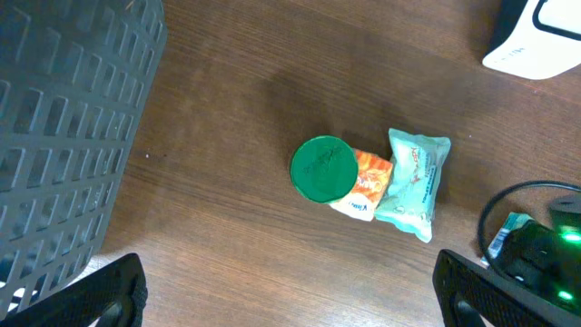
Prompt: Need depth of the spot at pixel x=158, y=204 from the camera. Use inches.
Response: 14.2in

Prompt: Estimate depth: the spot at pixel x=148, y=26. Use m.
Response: 0.292m

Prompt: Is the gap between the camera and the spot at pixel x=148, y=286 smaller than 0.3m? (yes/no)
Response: no

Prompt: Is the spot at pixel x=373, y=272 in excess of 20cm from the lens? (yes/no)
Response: yes

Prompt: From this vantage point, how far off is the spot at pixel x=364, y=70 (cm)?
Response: 36.8cm

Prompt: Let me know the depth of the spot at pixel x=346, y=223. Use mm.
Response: 369mm

